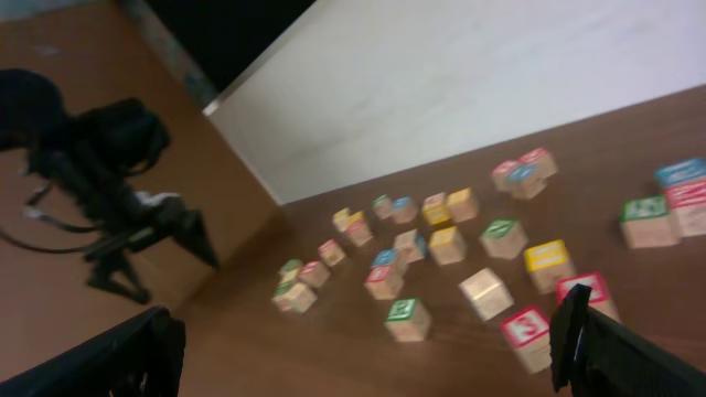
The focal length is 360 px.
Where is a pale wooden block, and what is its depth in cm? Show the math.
Location: (483, 288)
Endpoints: (471, 304), (502, 283)
Size in the image = √((502 − 471)² + (304 − 283)²) = 37 px
Actual size ≈ 3.4 cm
Depth = focal length × actual size / size in the image = 360 × 3.4 / 37 = 33.1 cm
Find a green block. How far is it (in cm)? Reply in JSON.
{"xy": [501, 225], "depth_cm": 39.1}
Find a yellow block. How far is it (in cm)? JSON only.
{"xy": [545, 255], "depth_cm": 31.9}
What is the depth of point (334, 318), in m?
0.48
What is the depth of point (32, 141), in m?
0.36
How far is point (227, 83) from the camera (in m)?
1.02
